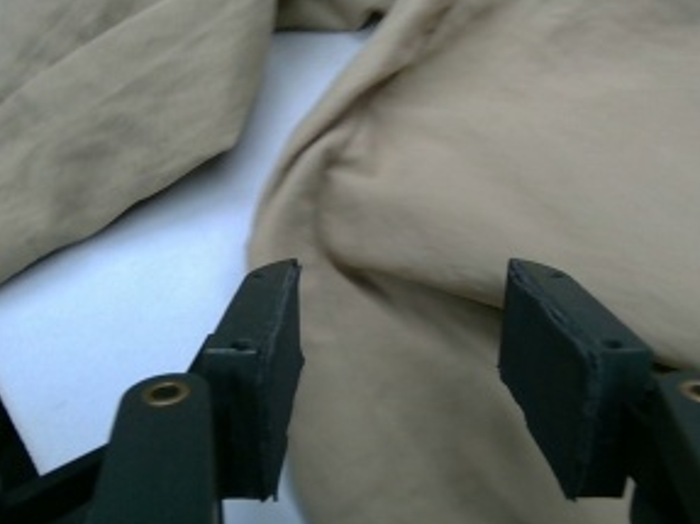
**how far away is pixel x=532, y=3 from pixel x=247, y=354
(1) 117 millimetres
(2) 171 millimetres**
(2)

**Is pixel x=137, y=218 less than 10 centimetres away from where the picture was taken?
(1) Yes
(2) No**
(2)

